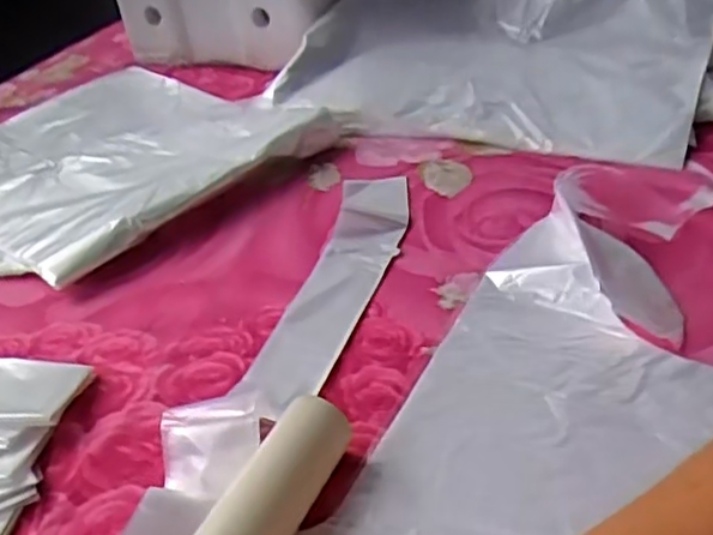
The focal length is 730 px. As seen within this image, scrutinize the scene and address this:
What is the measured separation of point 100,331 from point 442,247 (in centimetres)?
25.8

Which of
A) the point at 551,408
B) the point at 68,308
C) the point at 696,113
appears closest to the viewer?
the point at 551,408

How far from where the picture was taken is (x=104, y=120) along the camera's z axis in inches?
30.95

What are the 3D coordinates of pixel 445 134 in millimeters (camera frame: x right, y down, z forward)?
(83, -125, 693)

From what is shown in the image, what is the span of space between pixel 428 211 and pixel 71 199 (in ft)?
1.06

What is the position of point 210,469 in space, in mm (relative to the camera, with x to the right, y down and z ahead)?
(-78, 108, 390)

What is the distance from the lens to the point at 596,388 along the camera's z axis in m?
0.43

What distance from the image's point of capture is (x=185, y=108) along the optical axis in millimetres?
799

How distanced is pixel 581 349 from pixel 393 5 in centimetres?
52.6

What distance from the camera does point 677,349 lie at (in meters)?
0.44

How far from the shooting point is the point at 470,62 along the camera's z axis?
758 mm

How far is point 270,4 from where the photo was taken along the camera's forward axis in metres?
0.83

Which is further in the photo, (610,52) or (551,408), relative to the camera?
(610,52)

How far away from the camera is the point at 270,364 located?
0.47 metres

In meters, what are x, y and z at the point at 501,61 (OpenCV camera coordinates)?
(0.148, -0.211, 0.755)

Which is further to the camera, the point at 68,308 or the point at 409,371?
the point at 68,308

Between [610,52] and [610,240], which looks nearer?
[610,240]

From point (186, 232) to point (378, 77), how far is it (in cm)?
27.4

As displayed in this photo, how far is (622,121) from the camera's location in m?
0.66

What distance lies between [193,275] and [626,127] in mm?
398

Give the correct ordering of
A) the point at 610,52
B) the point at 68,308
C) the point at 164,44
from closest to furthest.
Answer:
the point at 68,308, the point at 610,52, the point at 164,44

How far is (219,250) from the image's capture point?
576mm

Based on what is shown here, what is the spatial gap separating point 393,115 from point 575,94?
0.558 ft
